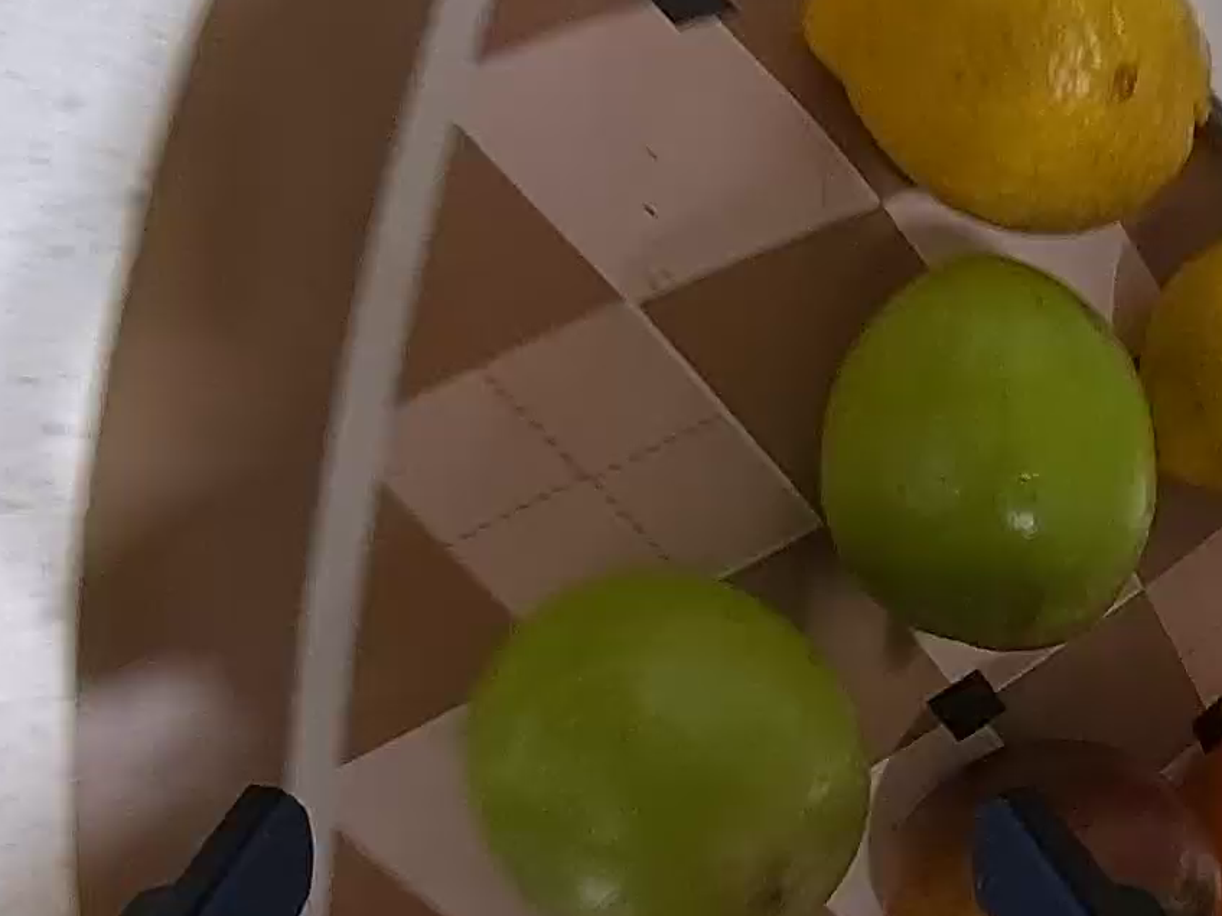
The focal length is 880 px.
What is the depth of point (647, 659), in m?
0.132
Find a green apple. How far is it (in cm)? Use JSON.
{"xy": [667, 768], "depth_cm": 12.5}
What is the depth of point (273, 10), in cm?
13.8
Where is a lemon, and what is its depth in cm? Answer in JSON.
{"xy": [1013, 54], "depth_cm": 11.8}
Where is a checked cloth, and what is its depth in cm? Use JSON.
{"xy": [631, 198], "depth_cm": 15.8}
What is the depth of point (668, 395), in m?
0.164
